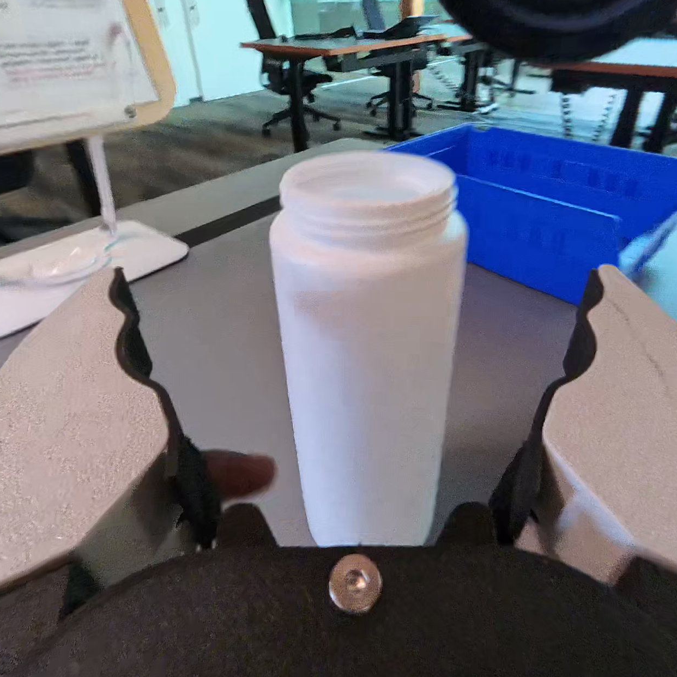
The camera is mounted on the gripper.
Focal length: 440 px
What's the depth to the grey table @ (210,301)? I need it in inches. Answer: Around 18 inches.
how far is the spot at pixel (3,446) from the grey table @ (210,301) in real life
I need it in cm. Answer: Around 39 centimeters.
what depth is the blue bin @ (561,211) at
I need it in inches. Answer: Around 14 inches.
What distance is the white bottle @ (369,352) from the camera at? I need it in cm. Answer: Around 16 centimeters.
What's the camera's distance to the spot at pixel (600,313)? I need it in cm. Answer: Around 9 centimeters.
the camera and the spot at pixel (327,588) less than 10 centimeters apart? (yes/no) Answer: Yes.
